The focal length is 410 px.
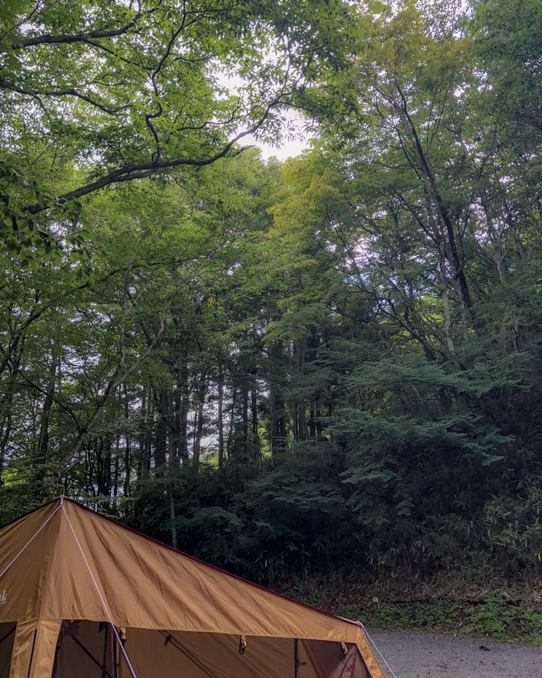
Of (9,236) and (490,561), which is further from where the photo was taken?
(490,561)

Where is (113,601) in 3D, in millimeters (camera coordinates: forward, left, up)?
(3125, 1191, -1980)

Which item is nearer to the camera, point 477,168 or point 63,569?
point 63,569

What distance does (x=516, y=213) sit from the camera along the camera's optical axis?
10195 millimetres

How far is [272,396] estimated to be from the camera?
11367 mm

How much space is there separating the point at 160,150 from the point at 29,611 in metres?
4.60

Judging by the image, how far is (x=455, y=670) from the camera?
4766 mm

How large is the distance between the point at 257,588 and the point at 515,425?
6.98 m

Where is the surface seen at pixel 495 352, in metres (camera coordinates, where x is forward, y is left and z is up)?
(8.38, -4.55, -0.27)

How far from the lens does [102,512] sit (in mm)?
7836

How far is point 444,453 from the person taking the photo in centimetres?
887

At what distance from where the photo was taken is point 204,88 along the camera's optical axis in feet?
17.4

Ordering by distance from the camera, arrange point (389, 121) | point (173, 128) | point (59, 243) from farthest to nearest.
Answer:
1. point (389, 121)
2. point (173, 128)
3. point (59, 243)

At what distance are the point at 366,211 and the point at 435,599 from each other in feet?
26.1

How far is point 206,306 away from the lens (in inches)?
415

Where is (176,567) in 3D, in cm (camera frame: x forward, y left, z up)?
(350, 80, -194)

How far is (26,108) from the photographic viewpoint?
6.21 m

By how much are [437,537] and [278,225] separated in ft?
25.9

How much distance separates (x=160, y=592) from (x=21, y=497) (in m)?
5.42

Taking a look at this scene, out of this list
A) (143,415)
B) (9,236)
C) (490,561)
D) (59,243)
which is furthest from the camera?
(143,415)

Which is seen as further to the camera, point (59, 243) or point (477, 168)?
point (477, 168)

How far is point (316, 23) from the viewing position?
467 centimetres

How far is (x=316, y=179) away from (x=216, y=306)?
421cm
